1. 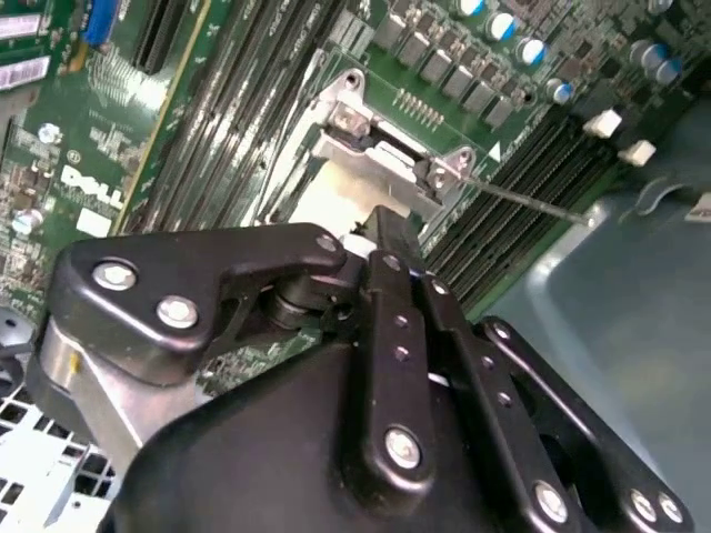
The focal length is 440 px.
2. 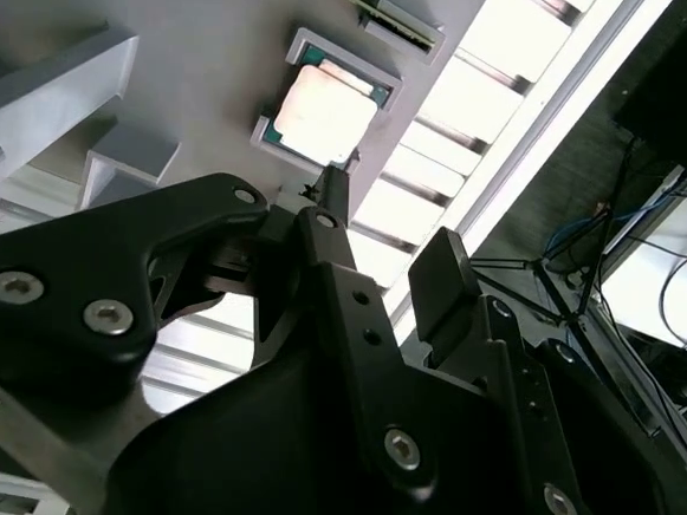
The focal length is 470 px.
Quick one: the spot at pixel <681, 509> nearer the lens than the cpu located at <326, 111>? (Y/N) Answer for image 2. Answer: Y
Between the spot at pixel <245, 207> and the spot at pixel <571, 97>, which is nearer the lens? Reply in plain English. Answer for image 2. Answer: When the spot at pixel <571, 97> and the spot at pixel <245, 207> are compared by distance to the camera, the closer is the spot at pixel <245, 207>.
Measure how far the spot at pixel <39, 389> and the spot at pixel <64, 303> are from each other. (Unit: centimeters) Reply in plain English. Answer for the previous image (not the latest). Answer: The segment joining the spot at pixel <39, 389> and the spot at pixel <64, 303> has a length of 2.5 centimetres.
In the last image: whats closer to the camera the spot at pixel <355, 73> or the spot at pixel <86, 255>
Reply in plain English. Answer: Out of the spot at pixel <355, 73> and the spot at pixel <86, 255>, closest to the camera is the spot at pixel <86, 255>.
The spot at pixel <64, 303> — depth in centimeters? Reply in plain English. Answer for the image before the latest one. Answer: The spot at pixel <64, 303> sits 6.6 centimetres from the camera.
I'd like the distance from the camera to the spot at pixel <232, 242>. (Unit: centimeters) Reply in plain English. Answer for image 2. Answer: Relative to the camera, the spot at pixel <232, 242> sits at a depth of 10.5 centimetres.
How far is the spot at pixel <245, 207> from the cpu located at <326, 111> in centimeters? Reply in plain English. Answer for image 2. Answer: Measured point to point, the spot at pixel <245, 207> and the cpu located at <326, 111> are 14.3 centimetres apart.
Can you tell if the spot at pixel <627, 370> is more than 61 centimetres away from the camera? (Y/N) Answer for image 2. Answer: Y
